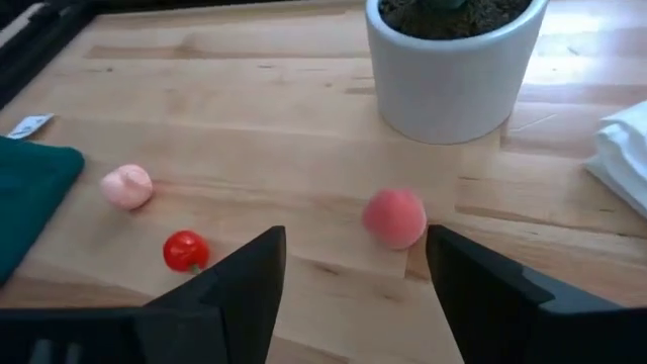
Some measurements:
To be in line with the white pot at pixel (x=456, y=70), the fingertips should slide 5.2 centimetres right.
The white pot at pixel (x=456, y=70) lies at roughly 16.4 centimetres from the camera.
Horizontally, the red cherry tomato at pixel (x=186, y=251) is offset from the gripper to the left.
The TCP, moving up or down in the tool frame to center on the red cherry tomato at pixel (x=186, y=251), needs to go 5.0 centimetres down.
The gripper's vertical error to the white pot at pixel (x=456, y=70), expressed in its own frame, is 5.1 centimetres up.
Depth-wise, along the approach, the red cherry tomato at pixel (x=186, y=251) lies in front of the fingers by 7.0 centimetres.
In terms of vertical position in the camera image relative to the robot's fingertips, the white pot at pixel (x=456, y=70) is further up.
